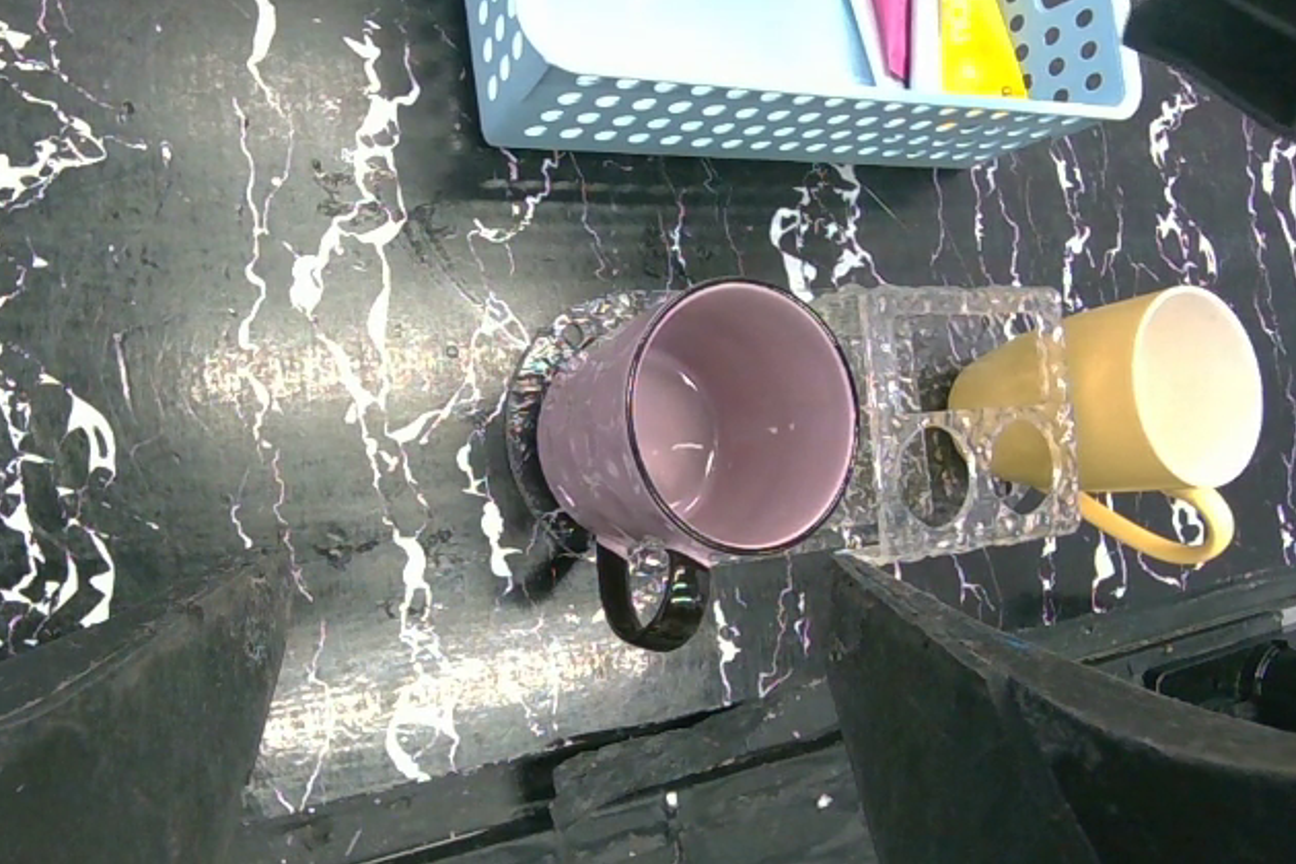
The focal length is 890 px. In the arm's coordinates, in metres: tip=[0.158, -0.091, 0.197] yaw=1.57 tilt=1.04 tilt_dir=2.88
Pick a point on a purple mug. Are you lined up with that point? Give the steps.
Purple mug: at (698, 420)
Where the gripper would land, going straight down: (346, 563)
Error right in the image ≈ 0.143 m
Error up in the image ≈ 0.059 m
Image right, in the arm's axes = (cos(yaw), sin(yaw)) = (cos(1.57), sin(1.57)) = (0.001, 1.000)
Image up, in the arm's axes = (-sin(yaw), cos(yaw)) = (-1.000, 0.001)
Move = error right × image right + error up × image up = 0.143 × (0.001, 1.000) + 0.059 × (-1.000, 0.001) = (-0.059, 0.143) m
Target = tip + move = (0.158, -0.091) + (-0.059, 0.143) = (0.099, 0.052) m
Distance to move = √((-0.059)² + 0.143²) = 0.155 m
Lined up (within 0.02 m)? 0.155 ≥ 0.02, so no
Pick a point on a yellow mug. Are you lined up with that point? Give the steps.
Yellow mug: at (1159, 348)
Where the gripper would land, going straight down: (346, 563)
Error right in the image ≈ 0.295 m
Error up in the image ≈ 0.084 m
Image right, in the arm's axes = (cos(yaw), sin(yaw)) = (cos(1.57), sin(1.57)) = (0.001, 1.000)
Image up, in the arm's axes = (-sin(yaw), cos(yaw)) = (-1.000, 0.001)
Move = error right × image right + error up × image up = 0.295 × (0.001, 1.000) + 0.084 × (-1.000, 0.001) = (-0.084, 0.295) m
Target = tip + move = (0.158, -0.091) + (-0.084, 0.295) = (0.074, 0.204) m
Distance to move = √((-0.084)² + 0.295²) = 0.307 m
Lined up (within 0.02 m)? 0.307 ≥ 0.02, so no
